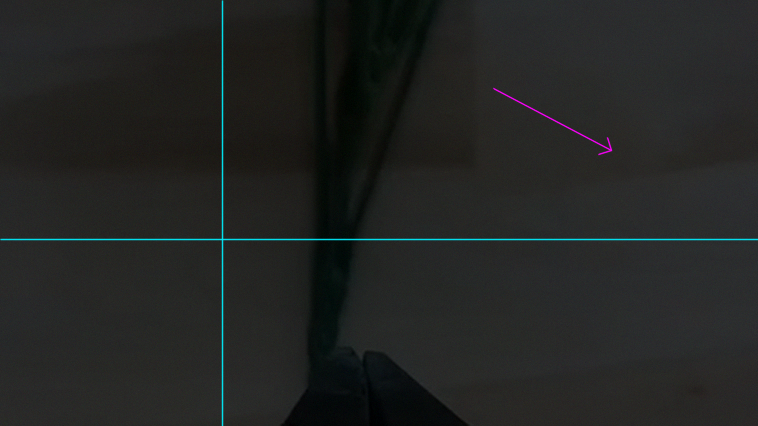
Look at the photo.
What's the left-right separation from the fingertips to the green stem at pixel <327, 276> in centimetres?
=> Roughly 0.7 cm left.
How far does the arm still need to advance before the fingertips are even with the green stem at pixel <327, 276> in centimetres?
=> 1.8 cm.
